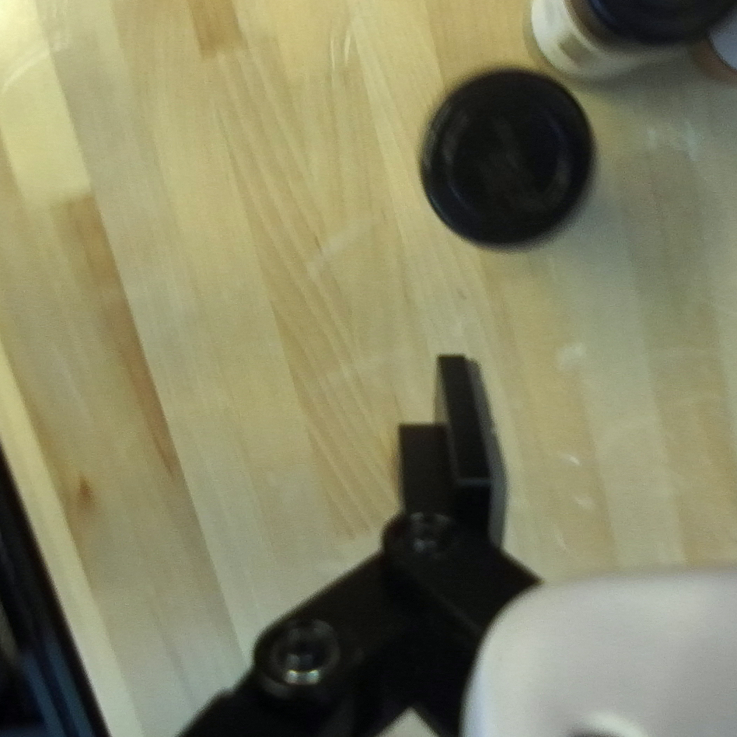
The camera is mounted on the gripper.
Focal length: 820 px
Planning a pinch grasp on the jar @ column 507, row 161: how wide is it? 0.044 m
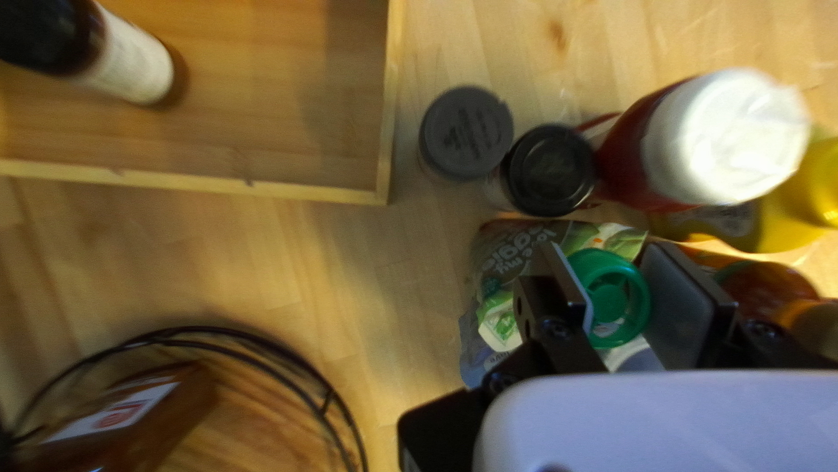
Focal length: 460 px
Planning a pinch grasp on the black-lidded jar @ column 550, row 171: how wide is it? 0.044 m
